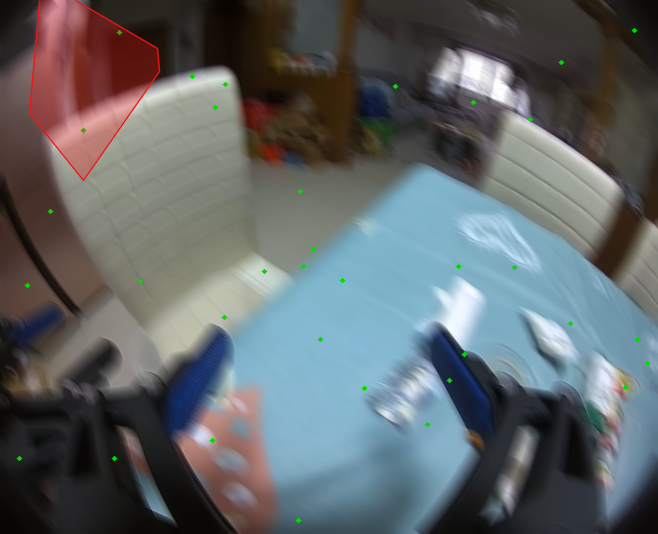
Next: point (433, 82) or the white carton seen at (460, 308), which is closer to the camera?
the white carton seen at (460, 308)
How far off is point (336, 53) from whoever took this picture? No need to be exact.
approximately 6 feet
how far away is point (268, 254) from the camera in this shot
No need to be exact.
approximately 5 feet
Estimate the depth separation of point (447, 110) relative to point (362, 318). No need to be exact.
approximately 12 feet
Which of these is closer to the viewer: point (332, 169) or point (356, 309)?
point (356, 309)
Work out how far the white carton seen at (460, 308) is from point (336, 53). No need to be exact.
approximately 8 feet
